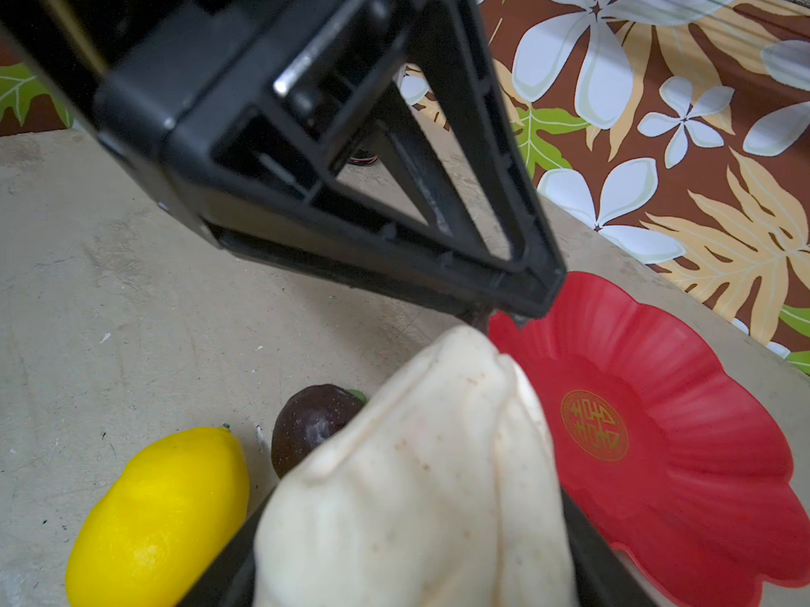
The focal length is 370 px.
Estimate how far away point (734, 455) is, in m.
0.296
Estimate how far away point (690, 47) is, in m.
0.443
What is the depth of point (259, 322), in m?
0.306
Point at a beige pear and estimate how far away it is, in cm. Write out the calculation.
Pixel: (424, 482)
Edges: (285, 476), (557, 476)
Span in the image = 557 − 285 = 272 px
True span ≈ 5.4 cm
Distance from the camera = focal length × true span / span in the image = 370 × 5.4 / 272 = 7.3 cm
